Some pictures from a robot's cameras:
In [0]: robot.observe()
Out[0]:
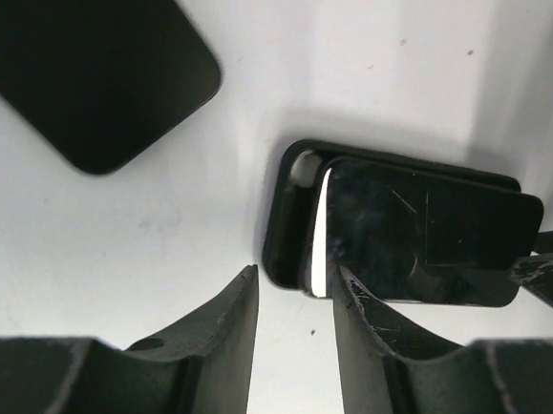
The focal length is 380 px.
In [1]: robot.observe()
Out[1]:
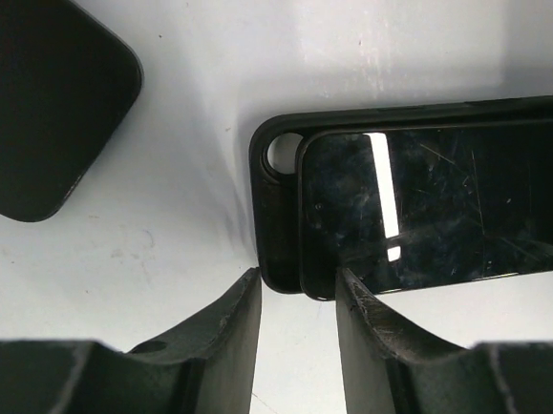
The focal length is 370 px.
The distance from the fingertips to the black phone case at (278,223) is 2.1 centimetres.
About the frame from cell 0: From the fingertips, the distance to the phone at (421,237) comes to 8.1 centimetres.
